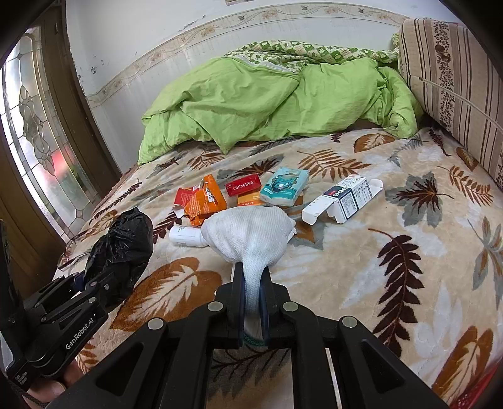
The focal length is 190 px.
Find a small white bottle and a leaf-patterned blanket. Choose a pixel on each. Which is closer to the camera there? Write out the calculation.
Small white bottle: pixel (185, 236), depth ≈ 27.6 cm
Leaf-patterned blanket: pixel (393, 267), depth ≈ 16.6 cm
Compare the depths: 16.6 < 27.6
Answer: leaf-patterned blanket
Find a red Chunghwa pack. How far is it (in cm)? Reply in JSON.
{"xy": [243, 185], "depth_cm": 30.4}
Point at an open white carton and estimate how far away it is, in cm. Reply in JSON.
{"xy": [342, 198], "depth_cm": 23.3}
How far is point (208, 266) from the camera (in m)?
0.25
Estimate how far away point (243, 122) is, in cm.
51.6
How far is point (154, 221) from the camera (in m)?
0.37
